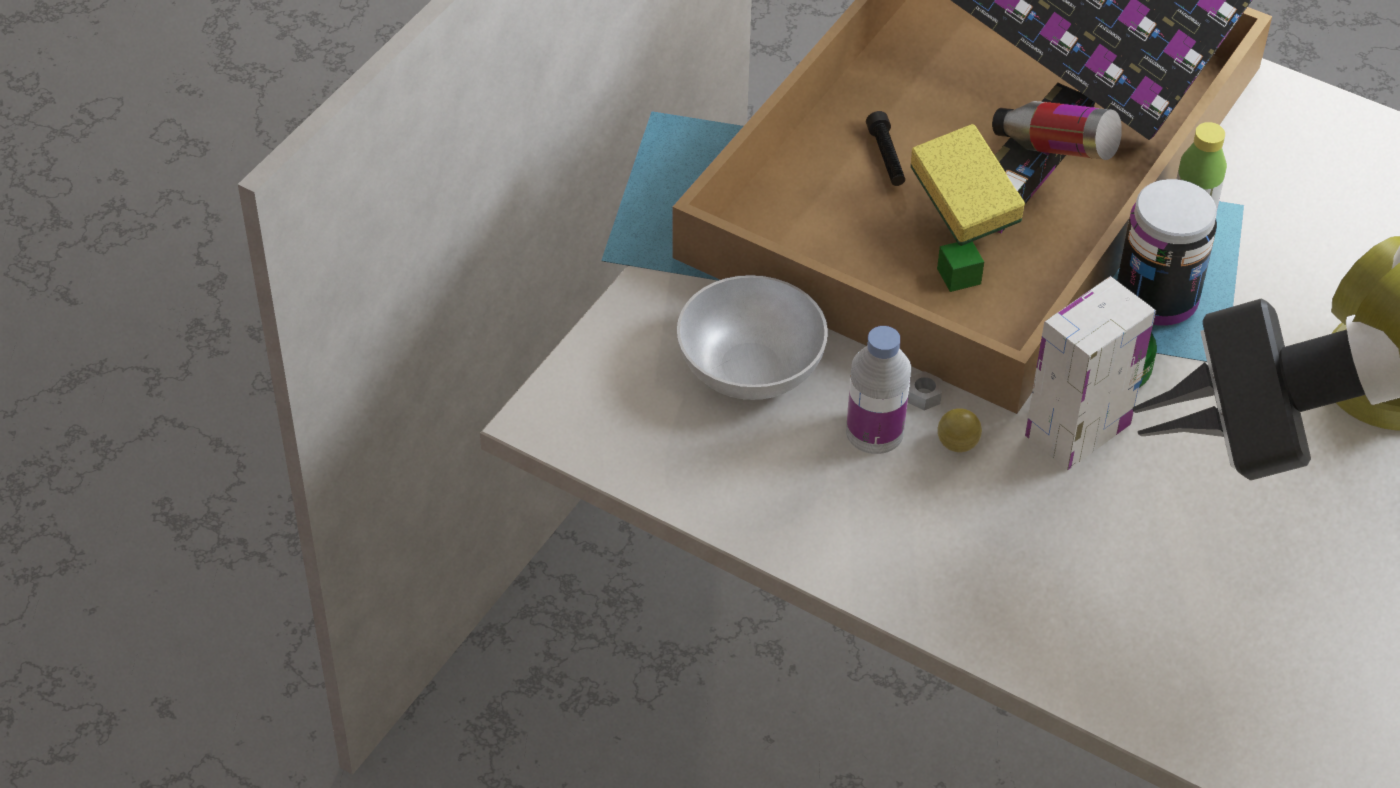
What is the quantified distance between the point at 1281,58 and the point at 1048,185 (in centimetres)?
149.5

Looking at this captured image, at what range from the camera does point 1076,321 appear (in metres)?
2.36

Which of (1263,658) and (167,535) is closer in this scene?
(1263,658)

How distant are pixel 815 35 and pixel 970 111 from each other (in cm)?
133.1

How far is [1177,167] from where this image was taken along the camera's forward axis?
2.68m

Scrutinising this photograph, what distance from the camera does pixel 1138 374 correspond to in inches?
95.95

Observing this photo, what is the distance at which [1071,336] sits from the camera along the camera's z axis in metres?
2.35

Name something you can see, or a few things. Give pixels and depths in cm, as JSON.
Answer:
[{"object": "block", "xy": [960, 266], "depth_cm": 258.4}, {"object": "bowl", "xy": [752, 336], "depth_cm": 256.3}]

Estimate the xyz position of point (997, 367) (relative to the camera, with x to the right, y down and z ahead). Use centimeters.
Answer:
(28.9, -2.6, 247.5)

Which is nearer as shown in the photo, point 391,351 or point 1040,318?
point 1040,318

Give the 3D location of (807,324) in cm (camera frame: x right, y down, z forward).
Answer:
(10.7, -6.9, 254.1)

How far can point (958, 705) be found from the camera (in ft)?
10.65

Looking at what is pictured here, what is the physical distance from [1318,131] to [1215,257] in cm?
23.8

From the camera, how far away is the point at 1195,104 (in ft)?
9.18

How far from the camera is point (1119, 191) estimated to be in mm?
2707

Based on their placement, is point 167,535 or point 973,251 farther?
point 167,535

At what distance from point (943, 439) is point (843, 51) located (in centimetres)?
54.7

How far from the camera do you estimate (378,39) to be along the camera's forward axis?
4066 mm
